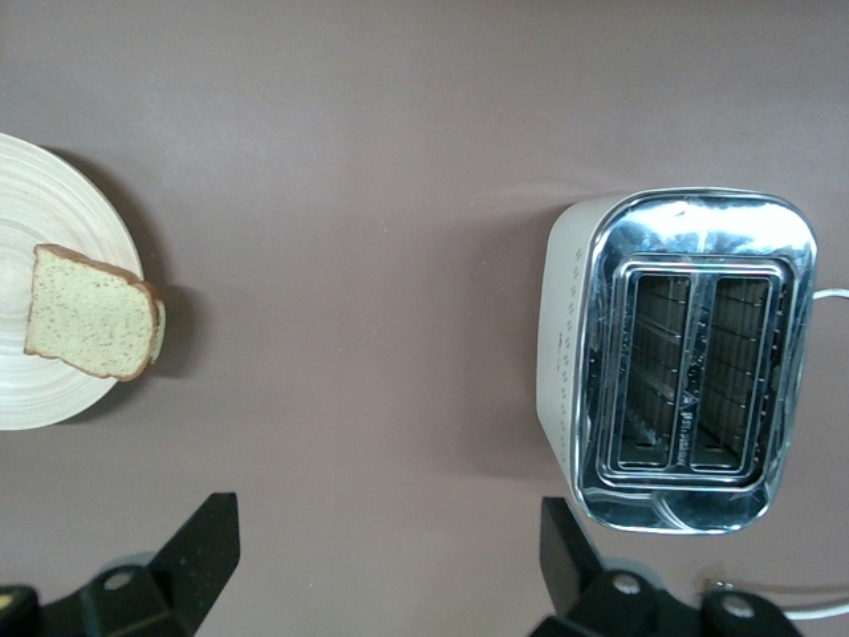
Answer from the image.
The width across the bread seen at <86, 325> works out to 140 mm.
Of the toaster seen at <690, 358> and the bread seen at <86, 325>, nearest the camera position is the toaster.
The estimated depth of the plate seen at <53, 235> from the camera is 515 mm.
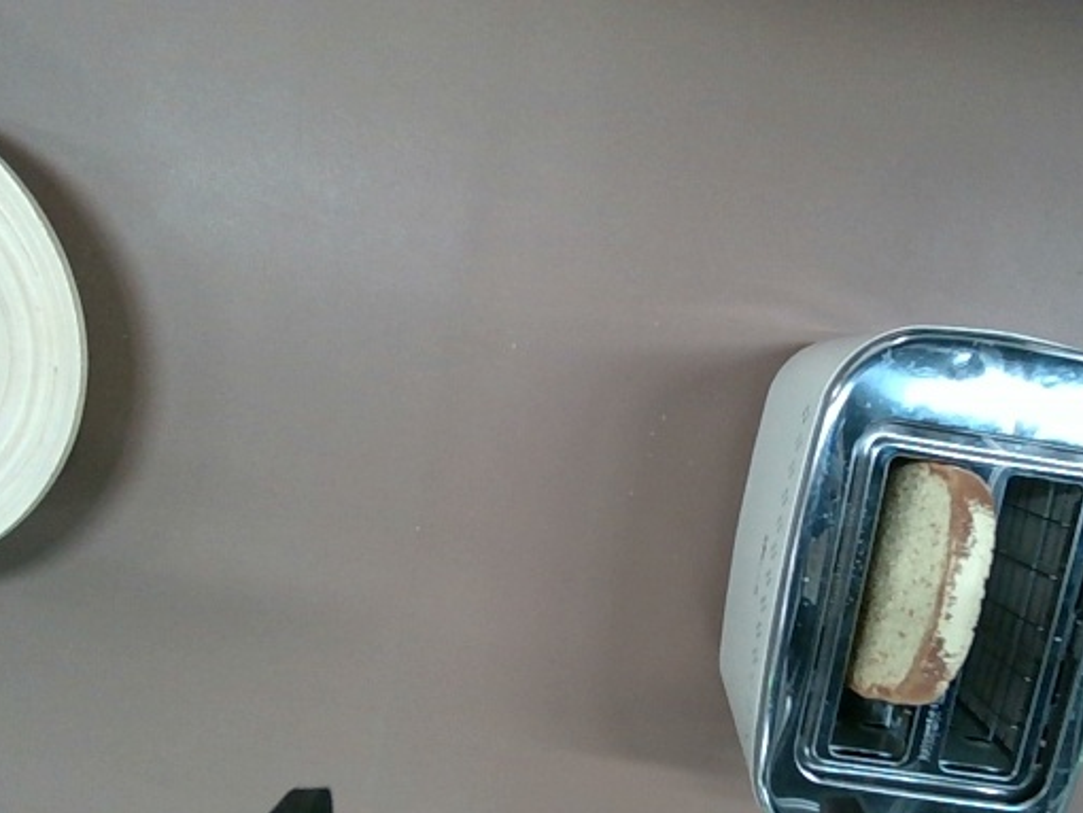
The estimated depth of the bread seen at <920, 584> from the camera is 336 mm.
